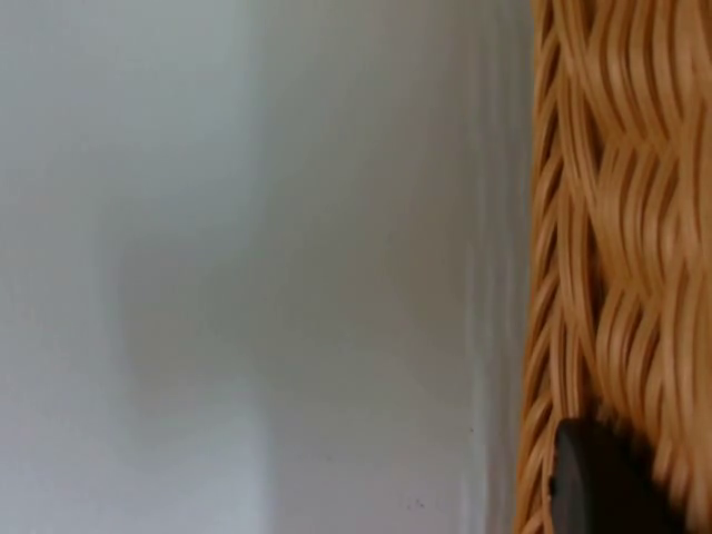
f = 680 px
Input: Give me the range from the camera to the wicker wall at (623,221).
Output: 3.9 inches.
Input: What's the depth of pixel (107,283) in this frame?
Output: 5.0 inches.
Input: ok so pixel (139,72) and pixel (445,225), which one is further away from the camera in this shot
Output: Pixel (445,225).
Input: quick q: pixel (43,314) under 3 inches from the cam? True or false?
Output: False.
